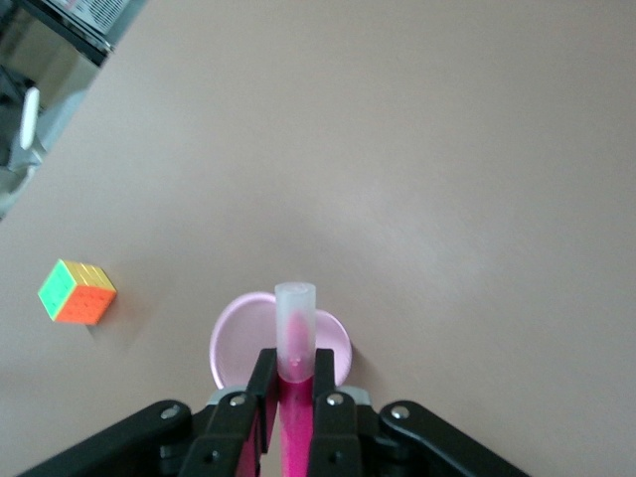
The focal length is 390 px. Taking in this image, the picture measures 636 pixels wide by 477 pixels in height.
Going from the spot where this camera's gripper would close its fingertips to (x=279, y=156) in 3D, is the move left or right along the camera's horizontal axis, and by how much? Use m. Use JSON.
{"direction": "left", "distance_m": 0.039}

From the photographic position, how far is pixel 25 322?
24.58 inches

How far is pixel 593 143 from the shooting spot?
0.314 m

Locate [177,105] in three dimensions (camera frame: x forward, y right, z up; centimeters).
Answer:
(58.2, -21.8, 20.8)

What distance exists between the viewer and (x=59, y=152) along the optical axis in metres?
0.713

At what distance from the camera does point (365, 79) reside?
17.15 inches

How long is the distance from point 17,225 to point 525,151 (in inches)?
33.13

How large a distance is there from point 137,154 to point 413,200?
1.470 ft

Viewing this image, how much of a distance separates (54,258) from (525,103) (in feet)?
2.312

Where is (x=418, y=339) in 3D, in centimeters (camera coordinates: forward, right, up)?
(33.9, 8.7, -8.5)

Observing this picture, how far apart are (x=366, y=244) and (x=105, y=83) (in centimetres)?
61.2

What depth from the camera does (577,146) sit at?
31.9 centimetres

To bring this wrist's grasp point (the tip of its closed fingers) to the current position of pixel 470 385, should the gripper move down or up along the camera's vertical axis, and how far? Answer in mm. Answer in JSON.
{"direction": "down", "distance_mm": 54}

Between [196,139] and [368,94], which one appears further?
[196,139]

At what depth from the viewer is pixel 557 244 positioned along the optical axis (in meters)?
0.308

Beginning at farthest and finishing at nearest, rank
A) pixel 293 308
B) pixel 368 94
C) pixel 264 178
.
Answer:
pixel 264 178, pixel 368 94, pixel 293 308

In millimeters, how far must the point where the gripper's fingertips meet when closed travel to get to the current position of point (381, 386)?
202

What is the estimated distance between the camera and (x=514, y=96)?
13.91 inches

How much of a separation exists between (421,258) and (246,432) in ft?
0.927

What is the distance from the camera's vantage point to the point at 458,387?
1.036ft

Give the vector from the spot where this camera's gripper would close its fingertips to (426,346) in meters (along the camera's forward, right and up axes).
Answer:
(0.171, 0.103, -0.028)

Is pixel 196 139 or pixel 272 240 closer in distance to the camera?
pixel 272 240

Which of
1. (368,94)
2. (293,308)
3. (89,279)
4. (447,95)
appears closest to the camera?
(293,308)

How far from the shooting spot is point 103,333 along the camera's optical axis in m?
0.531

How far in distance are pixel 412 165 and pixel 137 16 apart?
2.092ft

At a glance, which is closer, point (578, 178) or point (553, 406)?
point (553, 406)

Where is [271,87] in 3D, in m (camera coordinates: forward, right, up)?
(0.500, -0.064, 0.201)
